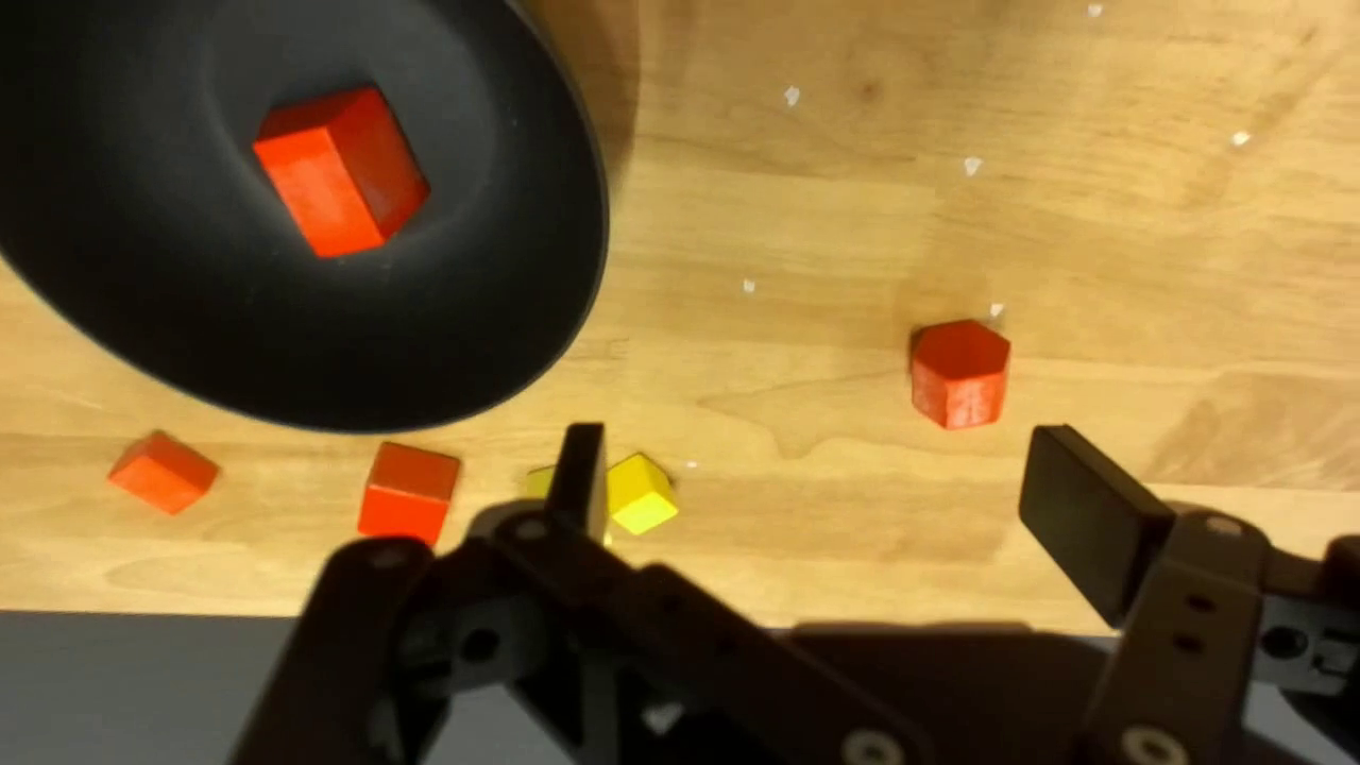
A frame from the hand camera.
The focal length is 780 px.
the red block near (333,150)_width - 4.4 cm
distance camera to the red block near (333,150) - 23.0 cm
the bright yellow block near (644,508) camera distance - 37.3 cm
